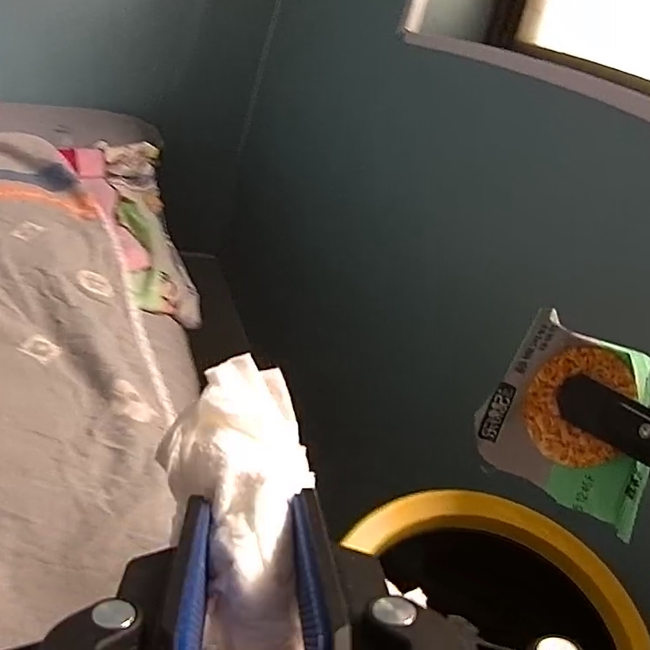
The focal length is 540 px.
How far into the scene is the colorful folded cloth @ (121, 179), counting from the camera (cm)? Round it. Its depth is about 88 cm.
